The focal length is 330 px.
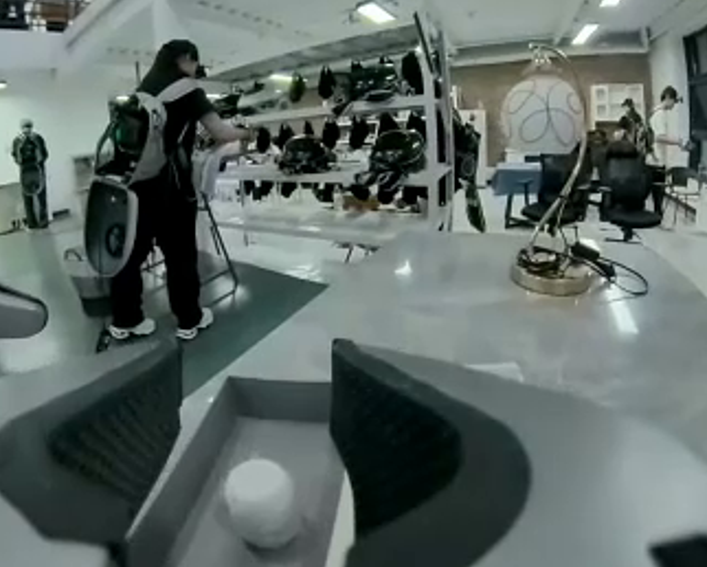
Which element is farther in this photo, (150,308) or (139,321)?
(150,308)

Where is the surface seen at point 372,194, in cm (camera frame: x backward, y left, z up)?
(-261.9, -16.4, 68.7)

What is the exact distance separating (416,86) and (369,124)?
1.584 feet

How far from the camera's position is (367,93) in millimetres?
1616

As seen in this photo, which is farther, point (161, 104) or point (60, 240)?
point (60, 240)

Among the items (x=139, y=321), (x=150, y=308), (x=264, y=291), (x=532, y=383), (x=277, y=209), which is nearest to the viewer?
(x=532, y=383)

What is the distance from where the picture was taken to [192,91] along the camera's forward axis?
1.128 m

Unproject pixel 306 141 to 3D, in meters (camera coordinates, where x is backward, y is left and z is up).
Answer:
(-2.028, 0.281, 0.913)

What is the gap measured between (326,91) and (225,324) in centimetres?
179.7

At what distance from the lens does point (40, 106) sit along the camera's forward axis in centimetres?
286.5

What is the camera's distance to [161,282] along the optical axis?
224.3 cm

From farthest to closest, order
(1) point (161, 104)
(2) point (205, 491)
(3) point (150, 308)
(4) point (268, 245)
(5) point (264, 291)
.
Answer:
(4) point (268, 245) > (5) point (264, 291) > (3) point (150, 308) > (1) point (161, 104) > (2) point (205, 491)

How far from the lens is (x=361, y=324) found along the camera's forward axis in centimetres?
52.5

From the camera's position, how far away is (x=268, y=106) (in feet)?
7.009

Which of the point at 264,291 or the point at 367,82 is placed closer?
the point at 367,82

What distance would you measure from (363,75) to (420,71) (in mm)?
507

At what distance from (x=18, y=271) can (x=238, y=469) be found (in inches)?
136.72

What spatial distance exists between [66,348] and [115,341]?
276 mm

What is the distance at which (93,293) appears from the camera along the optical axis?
1.722 meters

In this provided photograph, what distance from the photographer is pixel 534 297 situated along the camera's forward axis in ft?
1.898

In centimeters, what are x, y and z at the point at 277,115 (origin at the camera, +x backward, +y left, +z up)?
(-188.2, 44.7, 105.2)

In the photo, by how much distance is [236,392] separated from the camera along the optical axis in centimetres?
32.9

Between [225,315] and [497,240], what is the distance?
1.561 meters
